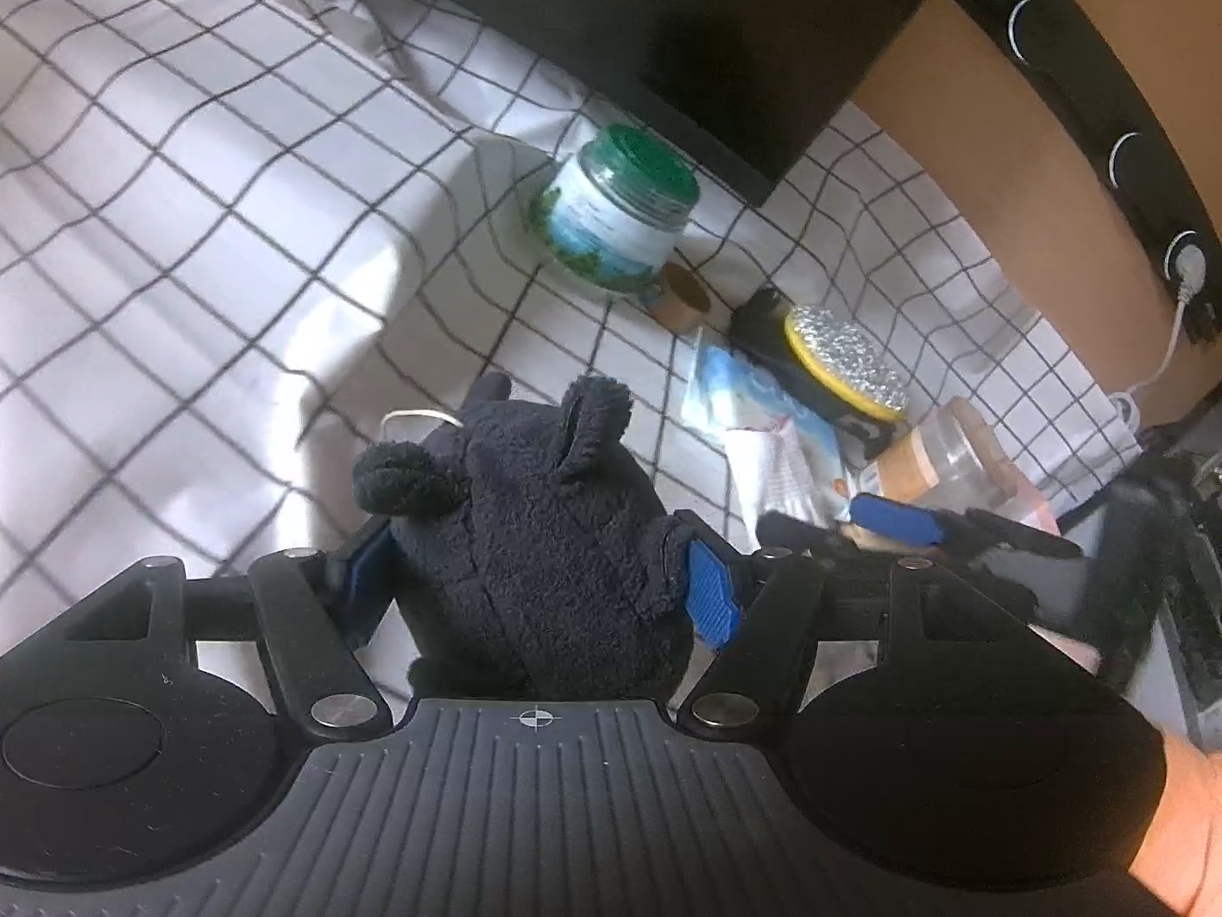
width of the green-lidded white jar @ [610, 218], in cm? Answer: 7.8 cm.
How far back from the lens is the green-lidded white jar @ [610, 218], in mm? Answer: 339 mm.
